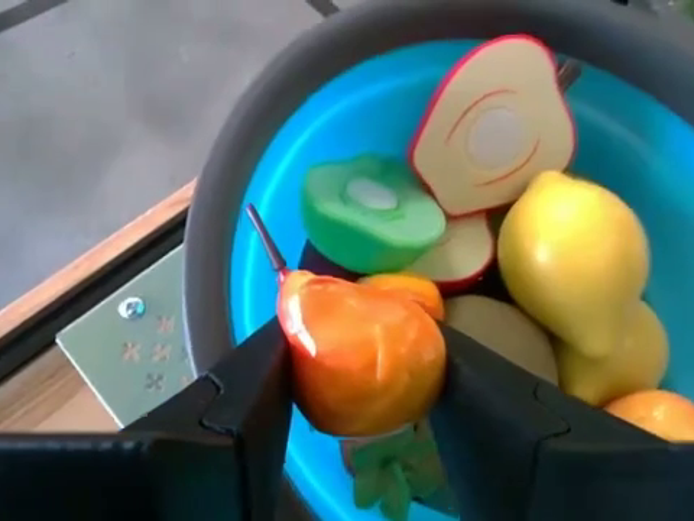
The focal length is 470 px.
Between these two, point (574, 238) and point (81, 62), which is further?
point (81, 62)

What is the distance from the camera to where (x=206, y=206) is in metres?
0.111

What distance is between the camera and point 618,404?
0.149 m

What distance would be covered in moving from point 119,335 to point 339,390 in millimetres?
125

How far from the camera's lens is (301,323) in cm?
8.4

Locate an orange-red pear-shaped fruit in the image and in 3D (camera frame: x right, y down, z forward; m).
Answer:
(363, 349), at (0.003, 0.015, 0.079)

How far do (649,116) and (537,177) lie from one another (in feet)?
0.158

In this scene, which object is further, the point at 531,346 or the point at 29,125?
the point at 29,125

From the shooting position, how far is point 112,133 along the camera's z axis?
1.291 m

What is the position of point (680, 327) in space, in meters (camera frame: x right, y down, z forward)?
(0.119, 0.024, 0.175)

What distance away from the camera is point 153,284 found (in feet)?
0.586

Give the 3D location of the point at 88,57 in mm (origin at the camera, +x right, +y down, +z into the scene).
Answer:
(-792, -624, 1377)

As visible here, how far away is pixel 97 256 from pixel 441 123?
0.266 meters

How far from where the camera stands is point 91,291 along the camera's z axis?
30.9 cm

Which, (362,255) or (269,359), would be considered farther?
(362,255)

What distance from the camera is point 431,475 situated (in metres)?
0.130

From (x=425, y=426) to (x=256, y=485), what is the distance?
0.073 meters

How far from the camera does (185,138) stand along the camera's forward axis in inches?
52.20
